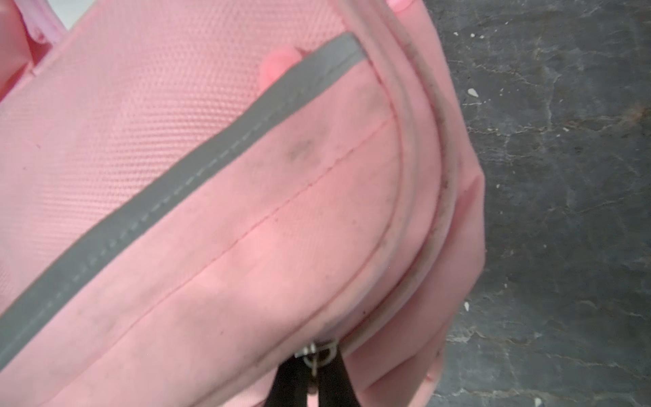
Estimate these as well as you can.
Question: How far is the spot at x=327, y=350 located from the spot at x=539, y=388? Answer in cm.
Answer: 21.3

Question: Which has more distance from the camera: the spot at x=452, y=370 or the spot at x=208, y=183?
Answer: spot at x=452, y=370

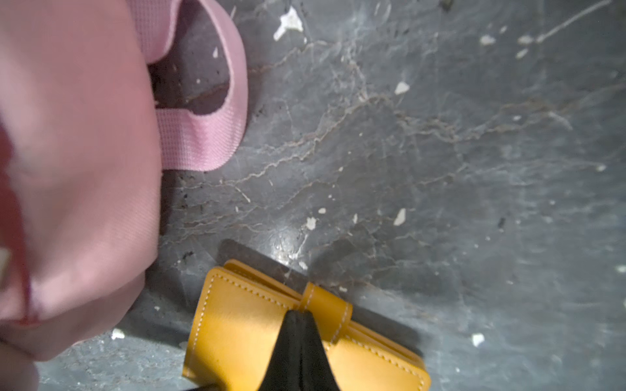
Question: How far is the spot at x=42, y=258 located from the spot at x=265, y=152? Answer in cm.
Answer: 7.4

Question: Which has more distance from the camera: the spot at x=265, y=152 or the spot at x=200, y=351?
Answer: spot at x=200, y=351

